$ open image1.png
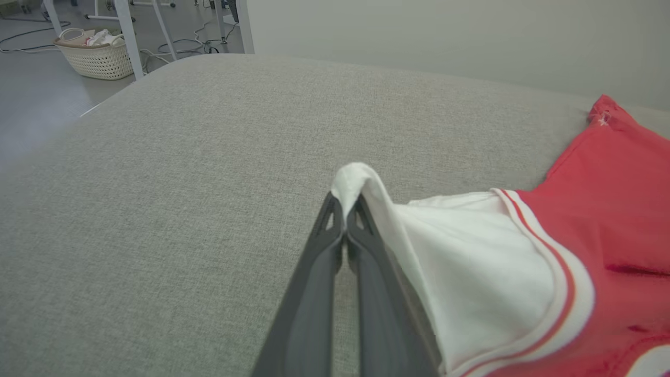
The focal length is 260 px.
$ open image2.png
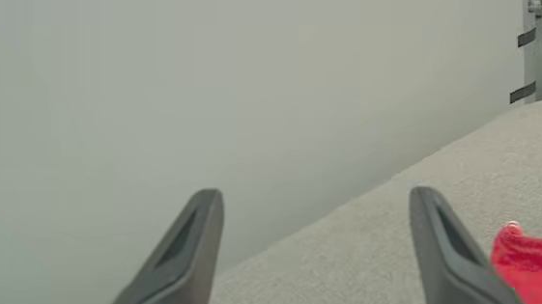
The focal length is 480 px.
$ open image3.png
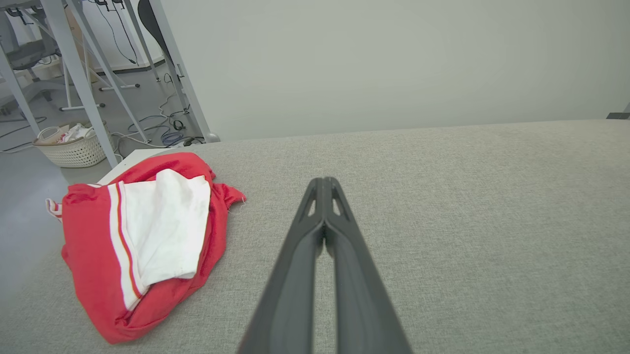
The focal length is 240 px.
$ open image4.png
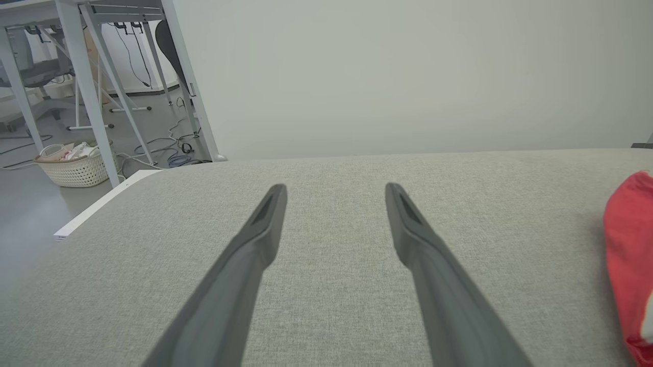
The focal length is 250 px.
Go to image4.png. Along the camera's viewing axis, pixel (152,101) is 91 inches out.
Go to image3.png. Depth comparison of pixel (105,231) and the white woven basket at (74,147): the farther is the white woven basket at (74,147).
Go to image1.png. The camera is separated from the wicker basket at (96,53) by 38 inches.
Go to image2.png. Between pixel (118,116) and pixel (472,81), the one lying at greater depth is pixel (472,81).
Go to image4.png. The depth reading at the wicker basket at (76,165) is 41 inches.
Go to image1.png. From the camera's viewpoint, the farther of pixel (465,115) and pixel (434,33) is pixel (434,33).
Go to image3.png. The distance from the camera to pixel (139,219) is 10 inches.
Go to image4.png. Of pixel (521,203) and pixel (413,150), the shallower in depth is pixel (521,203).
